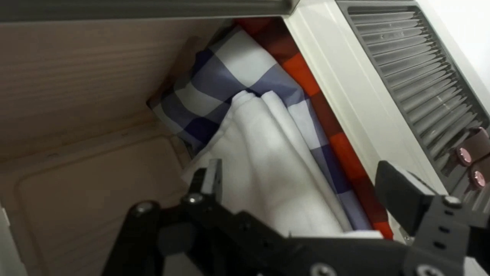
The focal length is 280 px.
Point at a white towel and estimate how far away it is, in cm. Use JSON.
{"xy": [276, 187], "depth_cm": 25.5}
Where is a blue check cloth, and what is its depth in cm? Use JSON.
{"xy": [235, 67], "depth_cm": 27.0}
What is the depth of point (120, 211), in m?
0.372
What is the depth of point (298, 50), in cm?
24.9
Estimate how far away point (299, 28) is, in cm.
22.7
